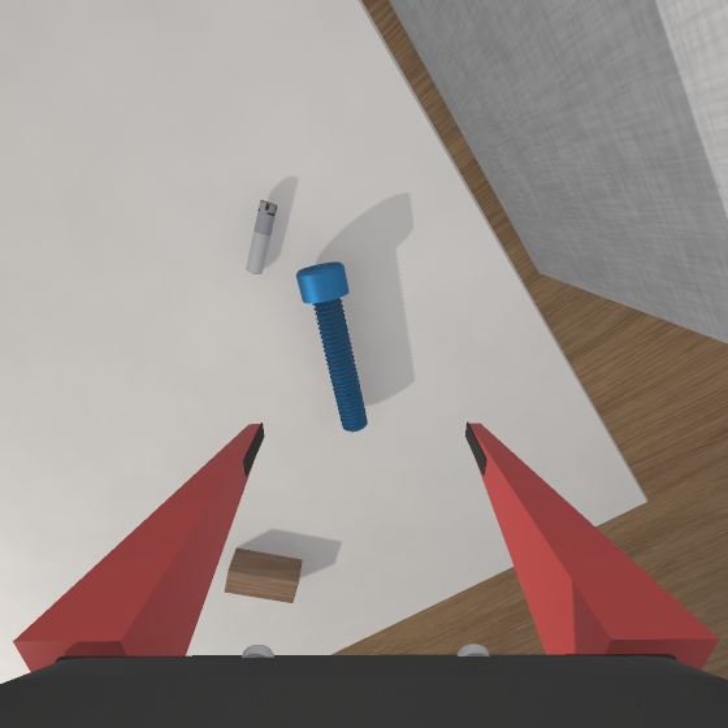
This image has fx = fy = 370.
Q1. How far is the point at <180, 391> from me, looking through this camera?
A1. About 11.2 inches.

Q2. Is it more than 5 inches from the camera to the battery at <261, 237>?
A2. Yes.

Q3. What is the Euclidean distance between the bolt at <336, 337> and the battery at <261, 237>?
A3. About 3.0 inches.

Q4. what is distance of the bolt at <336, 337> to the camera
A4. About 9.5 inches.

Q5. Calculate the distance from the point at <345, 653> to the block at <263, 576>.
A5. About 55.7 inches.

Q6. In the actual world, the point at <371, 98> is how far from the point at <330, 254>?
A6. About 3.5 inches.

Q7. For the log: distance between the point at <1, 220> and the point at <453, 269>?
A7. About 11.5 inches.

